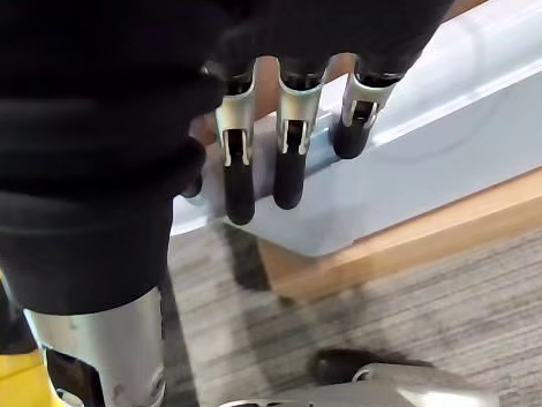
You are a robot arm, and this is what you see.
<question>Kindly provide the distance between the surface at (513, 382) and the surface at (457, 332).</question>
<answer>8.9 centimetres</answer>
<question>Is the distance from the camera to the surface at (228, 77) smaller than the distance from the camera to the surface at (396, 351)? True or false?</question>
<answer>True</answer>
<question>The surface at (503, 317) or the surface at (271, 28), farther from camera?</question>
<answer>The surface at (503, 317)</answer>
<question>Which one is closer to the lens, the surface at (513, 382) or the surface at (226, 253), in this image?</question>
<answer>The surface at (513, 382)</answer>
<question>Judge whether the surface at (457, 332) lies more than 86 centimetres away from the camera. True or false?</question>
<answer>False</answer>
